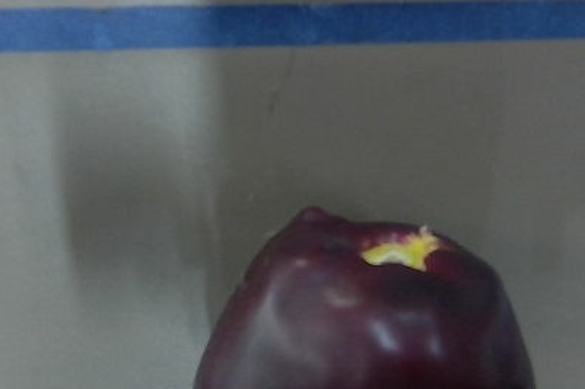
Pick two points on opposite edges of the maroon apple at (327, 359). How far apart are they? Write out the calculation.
Actual size ~ 8.2 cm
Opposite edges: (202, 359), (528, 359)
Size in the image = 528 - 202 = 326 px
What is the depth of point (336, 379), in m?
0.142
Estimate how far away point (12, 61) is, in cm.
15.2
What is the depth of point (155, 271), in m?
0.171
